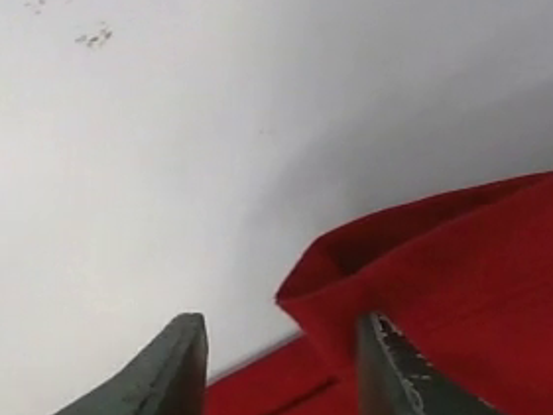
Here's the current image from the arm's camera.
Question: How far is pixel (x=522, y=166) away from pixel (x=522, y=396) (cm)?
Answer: ~5.1 cm

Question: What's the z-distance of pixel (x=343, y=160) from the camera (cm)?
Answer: I'd say 16.4 cm.

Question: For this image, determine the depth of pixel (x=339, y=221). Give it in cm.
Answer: 16.7 cm from the camera.

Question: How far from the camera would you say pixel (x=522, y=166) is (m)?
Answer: 0.157 m from the camera.

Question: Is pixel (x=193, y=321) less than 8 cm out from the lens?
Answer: no

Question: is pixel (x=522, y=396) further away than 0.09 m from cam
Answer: yes

